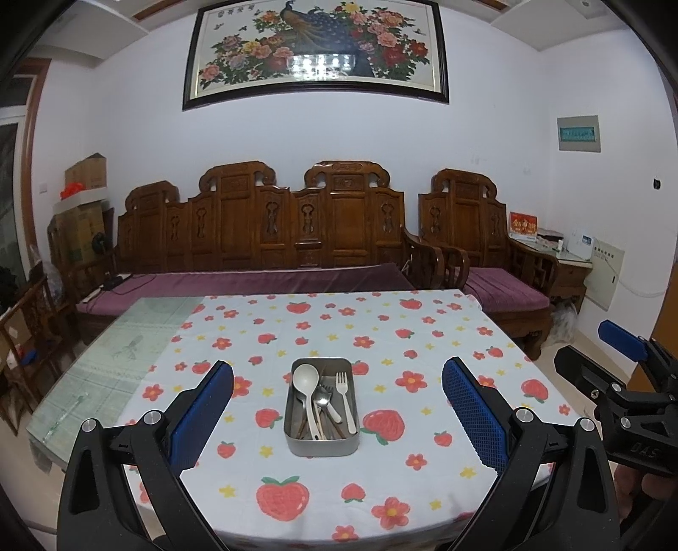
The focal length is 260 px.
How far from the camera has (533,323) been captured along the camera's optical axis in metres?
1.127

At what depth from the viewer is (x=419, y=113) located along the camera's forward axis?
1367 millimetres

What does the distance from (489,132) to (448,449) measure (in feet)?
6.427

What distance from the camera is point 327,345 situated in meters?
0.668

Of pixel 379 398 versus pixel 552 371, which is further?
pixel 552 371

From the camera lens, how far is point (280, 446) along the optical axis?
38.2 cm

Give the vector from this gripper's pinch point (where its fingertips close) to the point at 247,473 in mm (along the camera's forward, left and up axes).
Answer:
(194, 147, -264)

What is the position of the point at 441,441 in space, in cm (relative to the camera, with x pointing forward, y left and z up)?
(38.3, -18.5, -27.5)

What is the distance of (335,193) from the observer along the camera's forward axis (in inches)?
59.43

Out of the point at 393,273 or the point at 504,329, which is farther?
the point at 393,273

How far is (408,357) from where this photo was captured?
617 millimetres

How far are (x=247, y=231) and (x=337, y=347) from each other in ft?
3.751

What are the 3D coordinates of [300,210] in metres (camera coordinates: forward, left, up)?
(1.517, 0.233, 0.473)

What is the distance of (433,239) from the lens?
158.8cm

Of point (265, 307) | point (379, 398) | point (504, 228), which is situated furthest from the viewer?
point (504, 228)

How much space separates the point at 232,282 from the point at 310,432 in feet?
3.638

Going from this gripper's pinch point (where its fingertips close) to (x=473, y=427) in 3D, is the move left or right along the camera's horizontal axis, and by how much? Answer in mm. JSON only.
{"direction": "right", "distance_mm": 50}

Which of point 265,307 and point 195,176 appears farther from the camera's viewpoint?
point 195,176

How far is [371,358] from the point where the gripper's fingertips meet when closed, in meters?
0.511

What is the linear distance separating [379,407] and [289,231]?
1.267 metres

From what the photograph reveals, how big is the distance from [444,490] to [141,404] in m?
0.620

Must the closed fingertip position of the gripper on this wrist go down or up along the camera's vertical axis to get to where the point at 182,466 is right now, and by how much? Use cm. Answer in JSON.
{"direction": "down", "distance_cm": 2.2}

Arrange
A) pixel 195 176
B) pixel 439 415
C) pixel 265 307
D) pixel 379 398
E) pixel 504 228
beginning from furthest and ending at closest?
pixel 504 228, pixel 195 176, pixel 265 307, pixel 379 398, pixel 439 415

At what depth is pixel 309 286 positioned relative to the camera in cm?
129.8

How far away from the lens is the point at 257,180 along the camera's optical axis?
148.0 centimetres

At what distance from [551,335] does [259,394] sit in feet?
6.100

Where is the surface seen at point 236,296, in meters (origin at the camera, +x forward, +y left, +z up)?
(0.929, 0.386, -0.033)
